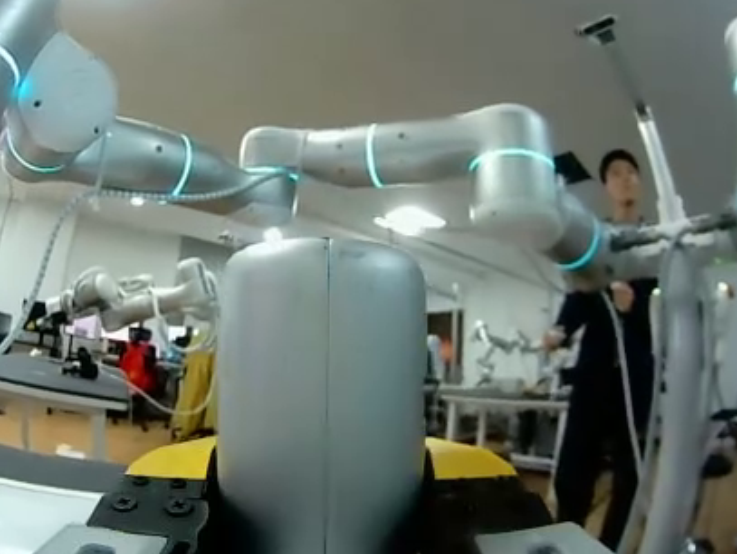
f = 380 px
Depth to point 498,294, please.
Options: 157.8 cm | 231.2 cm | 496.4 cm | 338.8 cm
496.4 cm
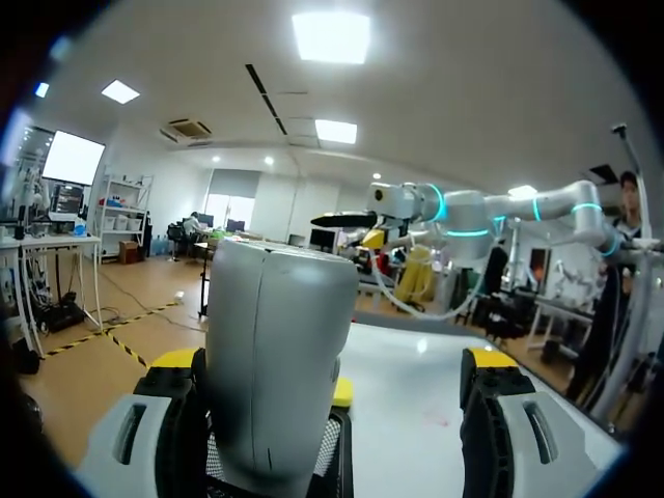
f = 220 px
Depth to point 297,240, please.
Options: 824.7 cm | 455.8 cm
455.8 cm
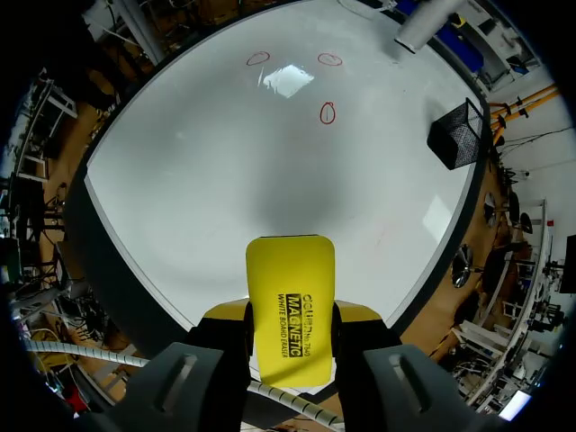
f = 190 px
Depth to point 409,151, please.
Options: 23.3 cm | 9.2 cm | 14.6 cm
23.3 cm
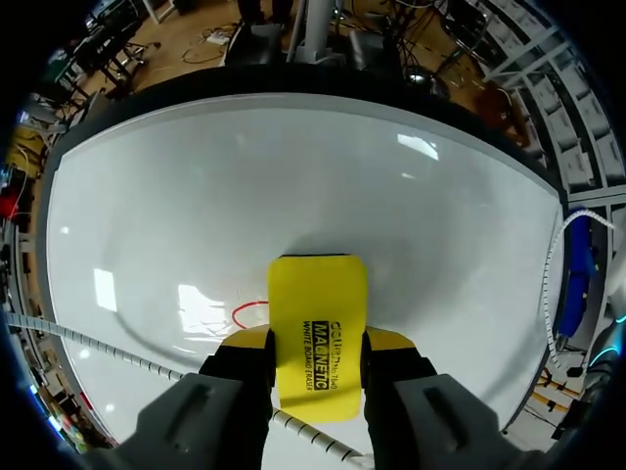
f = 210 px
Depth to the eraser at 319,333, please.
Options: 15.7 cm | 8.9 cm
8.9 cm
